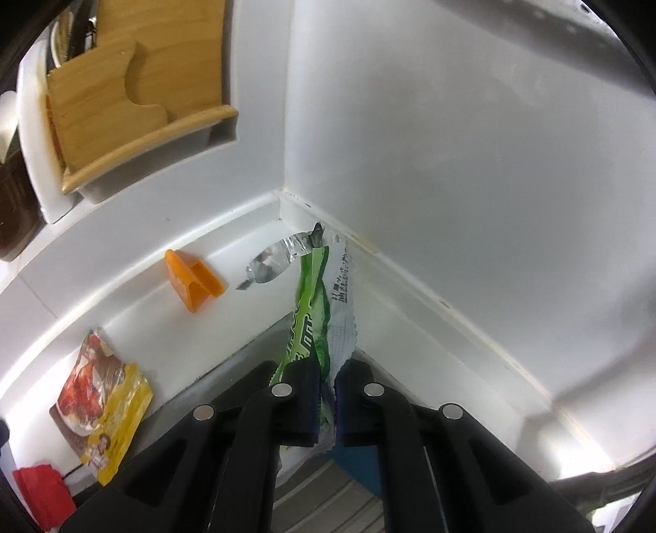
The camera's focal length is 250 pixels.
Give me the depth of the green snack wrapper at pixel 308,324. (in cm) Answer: The camera is 11.3 cm from the green snack wrapper at pixel 308,324.
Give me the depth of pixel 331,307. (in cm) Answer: The camera is 11.3 cm from pixel 331,307.
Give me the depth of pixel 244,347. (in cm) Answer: The camera is 23.1 cm from pixel 244,347.
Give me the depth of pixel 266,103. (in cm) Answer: The camera is 24.9 cm from pixel 266,103.
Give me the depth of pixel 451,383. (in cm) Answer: The camera is 22.8 cm from pixel 451,383.
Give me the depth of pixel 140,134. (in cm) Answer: The camera is 16.3 cm from pixel 140,134.
